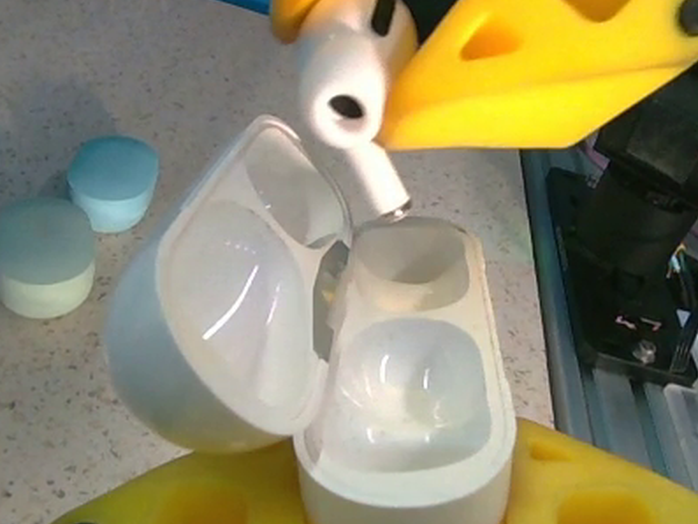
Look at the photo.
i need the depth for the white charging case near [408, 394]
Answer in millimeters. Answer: approx. 71 millimeters
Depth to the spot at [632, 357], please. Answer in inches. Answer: approx. 14.4 inches
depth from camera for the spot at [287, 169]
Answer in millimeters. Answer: approx. 95 millimeters
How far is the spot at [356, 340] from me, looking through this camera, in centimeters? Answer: approx. 7.5 centimeters
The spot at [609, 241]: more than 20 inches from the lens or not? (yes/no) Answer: no
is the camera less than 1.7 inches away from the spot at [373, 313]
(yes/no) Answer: no
